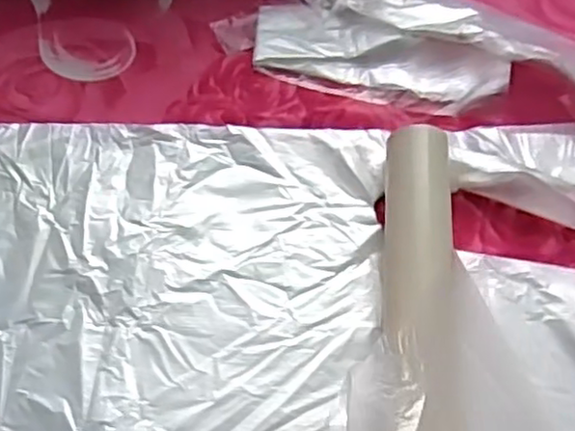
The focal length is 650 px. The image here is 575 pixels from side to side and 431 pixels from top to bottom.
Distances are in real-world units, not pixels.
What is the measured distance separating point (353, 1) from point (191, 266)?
0.847 feet

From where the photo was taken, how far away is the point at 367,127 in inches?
19.24

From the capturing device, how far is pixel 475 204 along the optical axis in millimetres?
466

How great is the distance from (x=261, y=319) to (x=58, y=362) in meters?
0.13

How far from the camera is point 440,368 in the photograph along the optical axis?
0.37 meters

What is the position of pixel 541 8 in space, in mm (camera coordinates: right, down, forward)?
(199, -165, 572)

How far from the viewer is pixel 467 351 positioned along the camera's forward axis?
0.38 meters

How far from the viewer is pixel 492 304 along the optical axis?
1.383 ft

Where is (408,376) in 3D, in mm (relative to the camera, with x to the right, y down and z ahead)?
(56, 77, 319)

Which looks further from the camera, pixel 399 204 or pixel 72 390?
pixel 399 204

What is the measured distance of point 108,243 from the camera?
0.41 metres

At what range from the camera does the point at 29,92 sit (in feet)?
1.56

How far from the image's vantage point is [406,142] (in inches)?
17.65

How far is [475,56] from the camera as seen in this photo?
0.51 meters

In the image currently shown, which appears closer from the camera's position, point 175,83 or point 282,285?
point 282,285

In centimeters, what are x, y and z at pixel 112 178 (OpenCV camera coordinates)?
(-12.2, -2.5, 44.2)

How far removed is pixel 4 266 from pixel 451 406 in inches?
11.06

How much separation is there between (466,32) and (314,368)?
10.90 inches

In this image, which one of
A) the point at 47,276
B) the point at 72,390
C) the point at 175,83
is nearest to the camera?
the point at 72,390

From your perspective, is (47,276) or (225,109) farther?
(225,109)

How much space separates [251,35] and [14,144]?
0.667 ft

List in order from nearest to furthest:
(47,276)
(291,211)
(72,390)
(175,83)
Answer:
1. (72,390)
2. (47,276)
3. (291,211)
4. (175,83)

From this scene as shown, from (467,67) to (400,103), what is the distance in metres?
0.06
